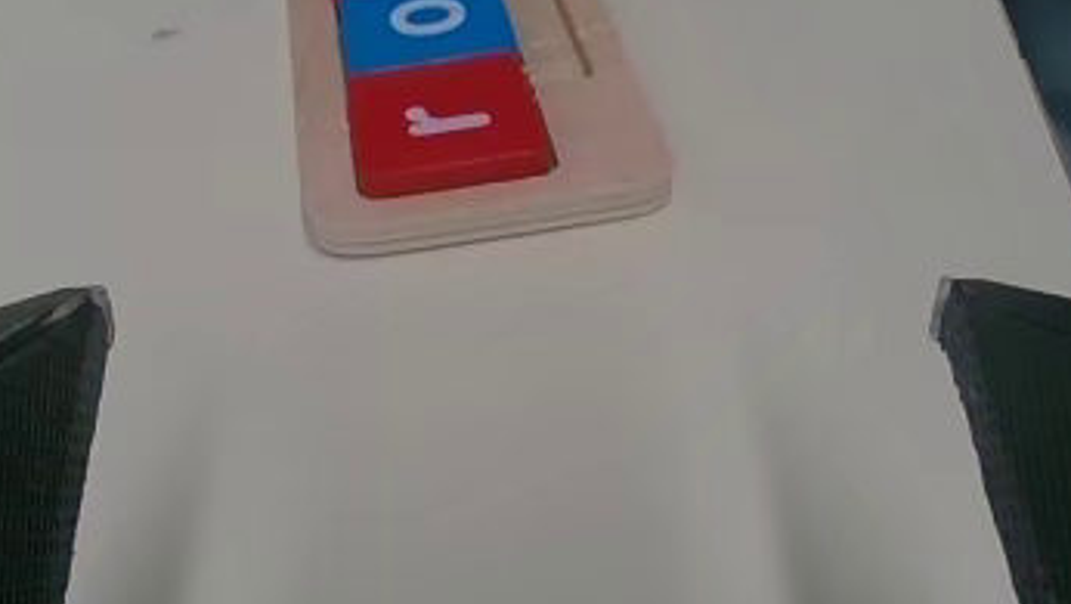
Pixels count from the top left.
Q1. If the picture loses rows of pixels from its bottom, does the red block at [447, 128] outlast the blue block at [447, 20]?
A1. No

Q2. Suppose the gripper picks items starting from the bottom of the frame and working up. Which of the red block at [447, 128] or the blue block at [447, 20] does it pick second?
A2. The blue block

